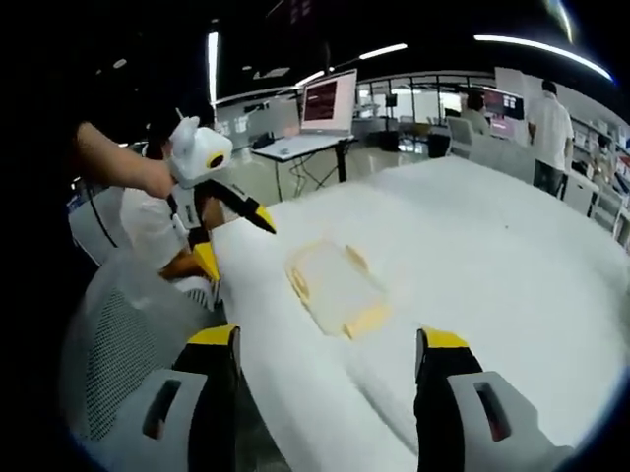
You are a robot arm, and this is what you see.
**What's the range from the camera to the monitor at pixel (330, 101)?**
That's 25.4in.

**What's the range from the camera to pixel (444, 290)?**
That's 10.5in.

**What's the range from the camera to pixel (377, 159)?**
That's 147.4in.

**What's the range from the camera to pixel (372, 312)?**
That's 10.3in.

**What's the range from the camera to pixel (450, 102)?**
That's 134.2in.

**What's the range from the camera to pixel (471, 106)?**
That's 66.5in.

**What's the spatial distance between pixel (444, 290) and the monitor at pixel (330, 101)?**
Somewhere around 27.9in.

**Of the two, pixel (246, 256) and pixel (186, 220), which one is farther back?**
My answer is pixel (246, 256).

